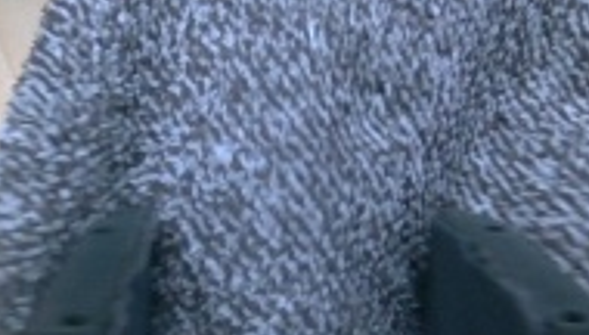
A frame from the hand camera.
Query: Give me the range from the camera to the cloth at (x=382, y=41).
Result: roughly 10.8 cm
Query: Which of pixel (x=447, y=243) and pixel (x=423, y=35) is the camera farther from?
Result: pixel (x=423, y=35)
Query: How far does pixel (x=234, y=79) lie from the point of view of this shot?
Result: roughly 10.4 cm
